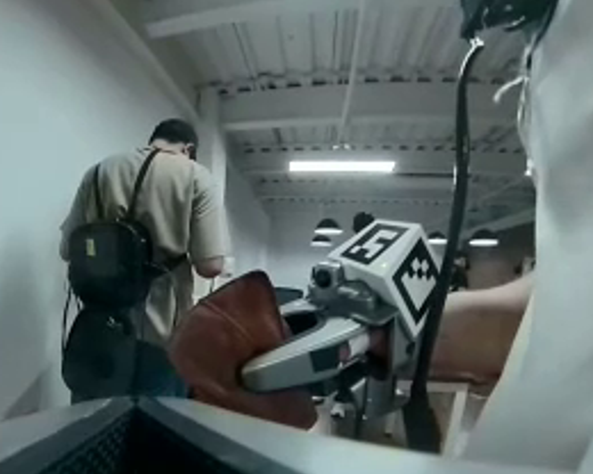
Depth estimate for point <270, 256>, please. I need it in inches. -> Around 177.8 inches
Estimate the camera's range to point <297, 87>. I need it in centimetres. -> Around 297.4 centimetres
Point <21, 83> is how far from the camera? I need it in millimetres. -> Around 897 millimetres
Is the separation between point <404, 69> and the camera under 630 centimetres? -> Yes
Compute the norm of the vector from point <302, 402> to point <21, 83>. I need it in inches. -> Around 52.9 inches
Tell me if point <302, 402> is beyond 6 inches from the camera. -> Yes
